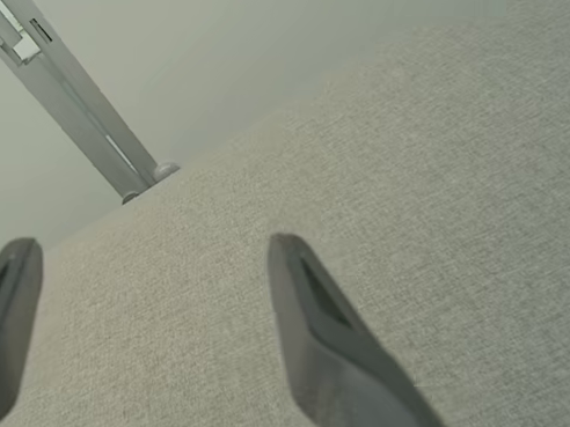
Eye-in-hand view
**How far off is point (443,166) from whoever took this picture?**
316 millimeters

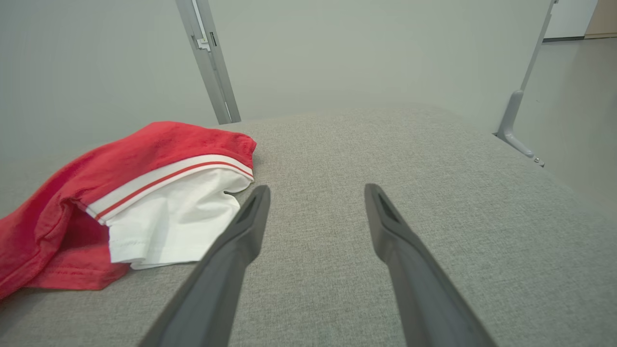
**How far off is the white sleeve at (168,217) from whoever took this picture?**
229 millimeters

